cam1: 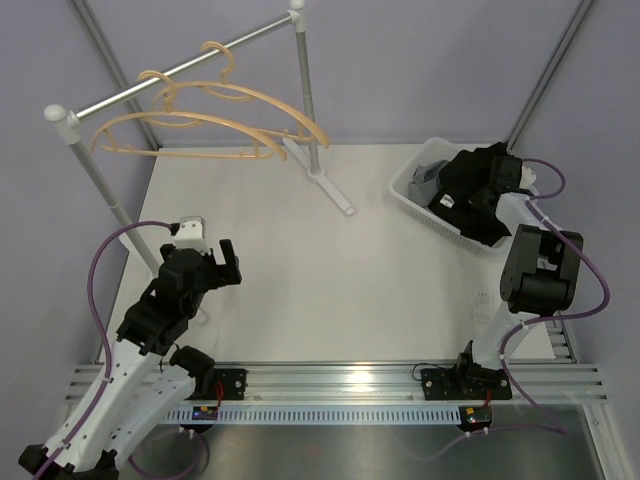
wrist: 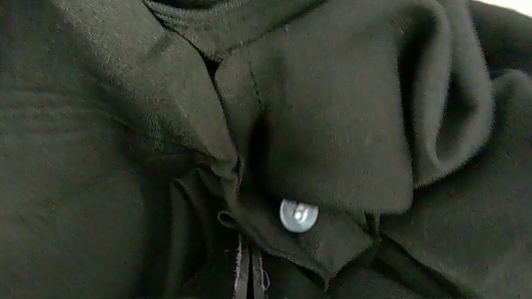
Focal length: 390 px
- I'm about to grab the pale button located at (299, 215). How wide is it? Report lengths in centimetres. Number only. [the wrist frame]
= 1.0
